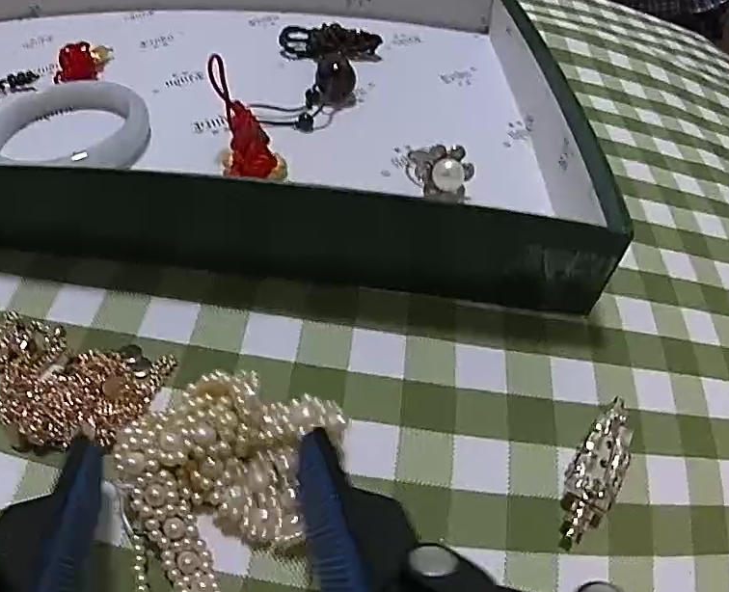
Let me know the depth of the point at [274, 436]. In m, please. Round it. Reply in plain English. Around 0.13 m.
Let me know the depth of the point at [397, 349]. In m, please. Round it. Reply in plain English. Around 0.16 m.
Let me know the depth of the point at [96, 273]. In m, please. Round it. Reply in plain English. Around 0.16 m.
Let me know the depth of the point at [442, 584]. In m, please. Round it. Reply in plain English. Around 0.07 m.
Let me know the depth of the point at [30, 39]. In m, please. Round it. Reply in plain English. Around 0.27 m.
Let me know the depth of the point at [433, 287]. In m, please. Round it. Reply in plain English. Around 0.17 m.
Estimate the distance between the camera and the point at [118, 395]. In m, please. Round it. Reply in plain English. About 0.14 m from the camera.
